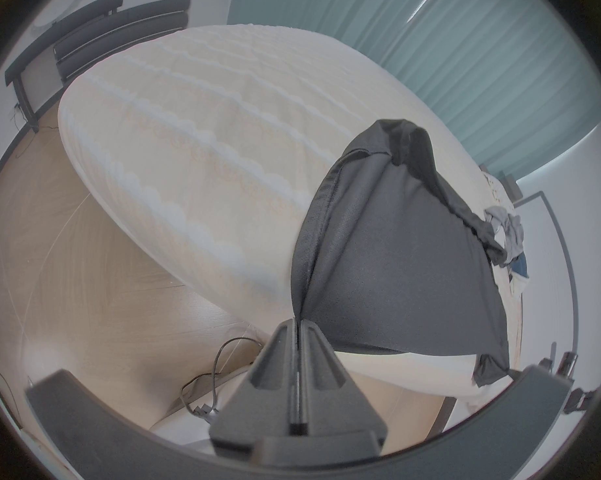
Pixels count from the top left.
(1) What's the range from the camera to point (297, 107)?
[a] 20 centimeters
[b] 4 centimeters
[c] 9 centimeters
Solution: a
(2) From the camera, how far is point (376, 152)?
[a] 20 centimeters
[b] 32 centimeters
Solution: a
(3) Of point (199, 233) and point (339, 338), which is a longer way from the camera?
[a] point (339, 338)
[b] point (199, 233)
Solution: a
